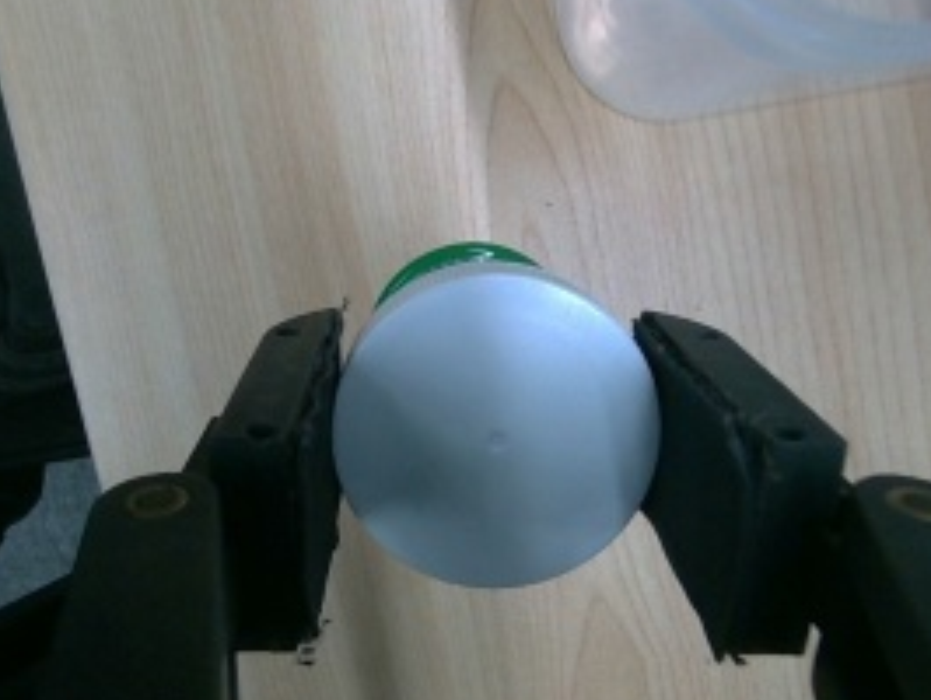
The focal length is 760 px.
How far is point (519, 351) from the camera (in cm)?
8.6
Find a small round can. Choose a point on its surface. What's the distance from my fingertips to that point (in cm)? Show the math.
Where the fingertips would meet: pixel (482, 365), depth ≈ 11.2 cm
Small round can: pixel (498, 411), depth ≈ 8.6 cm
Ahead = object depth - fingertip depth = 8.6 - 11.2 = -2.6 cm
Right of the fingertips ≈ 0.0 cm
Down from the fingertips ≈ 0.4 cm
Straight-line distance = √(ahead² + right² + down²) = √((-2.6)² + 0.0² + 0.4²) = 2.6 cm
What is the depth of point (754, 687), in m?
0.22
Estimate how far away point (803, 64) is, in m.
0.20
